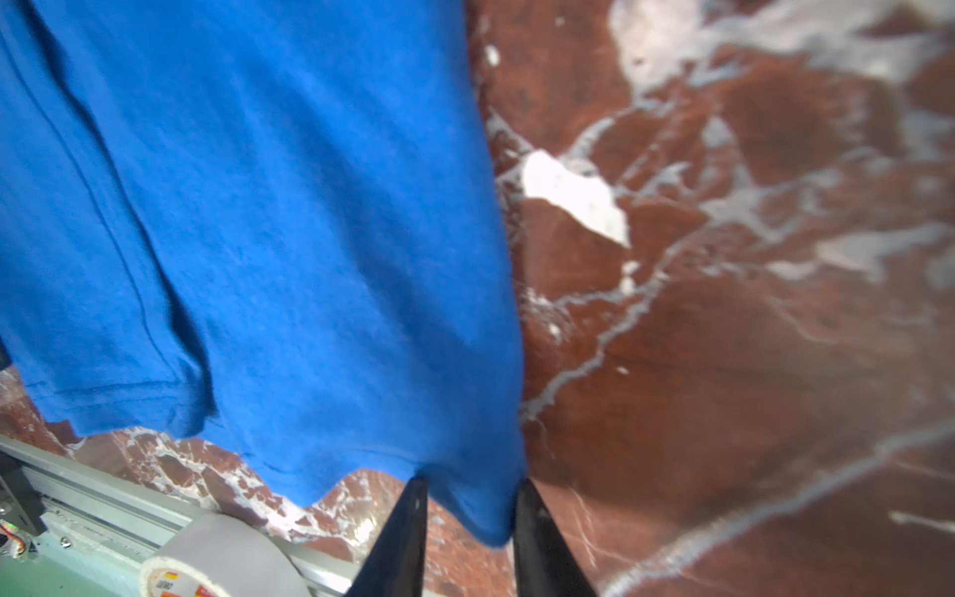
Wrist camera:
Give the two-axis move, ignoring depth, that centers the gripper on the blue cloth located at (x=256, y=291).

60 mm left; 45 mm up

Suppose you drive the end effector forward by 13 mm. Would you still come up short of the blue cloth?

yes

